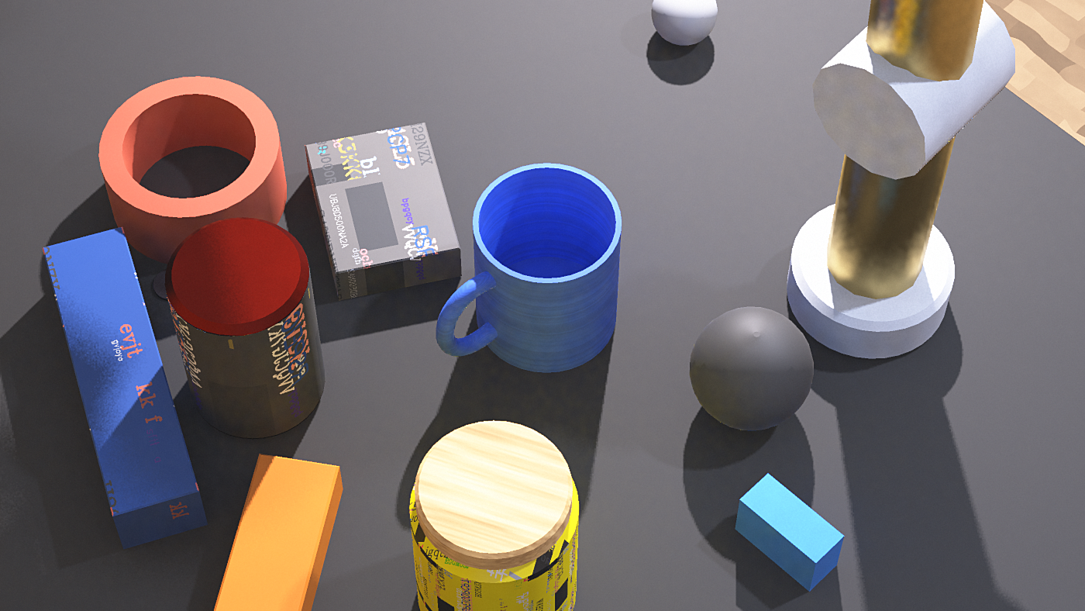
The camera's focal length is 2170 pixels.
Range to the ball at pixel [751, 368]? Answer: 1136 millimetres.
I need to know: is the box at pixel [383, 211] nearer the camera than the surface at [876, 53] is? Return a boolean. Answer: False
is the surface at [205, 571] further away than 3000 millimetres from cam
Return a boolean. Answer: False
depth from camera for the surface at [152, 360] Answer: 1166 millimetres.
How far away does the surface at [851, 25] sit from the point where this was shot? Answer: 1352 millimetres.
